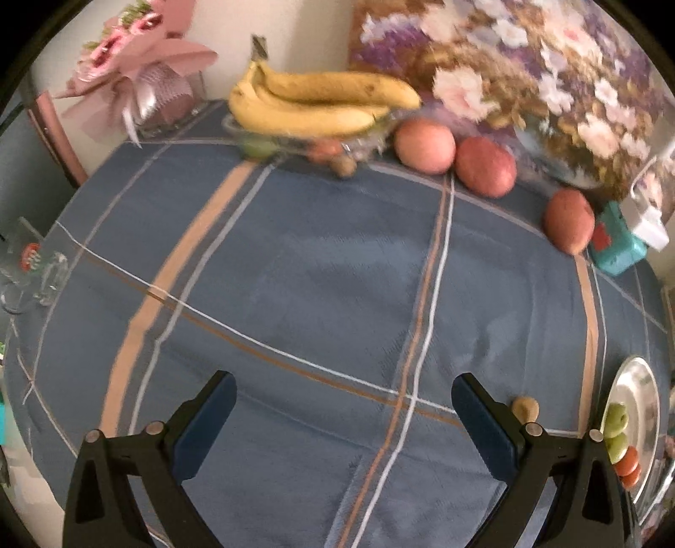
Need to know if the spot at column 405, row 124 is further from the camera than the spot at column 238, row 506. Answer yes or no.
Yes.
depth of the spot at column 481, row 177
0.238 meters.
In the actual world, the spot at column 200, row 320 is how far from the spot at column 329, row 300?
0.108 meters.
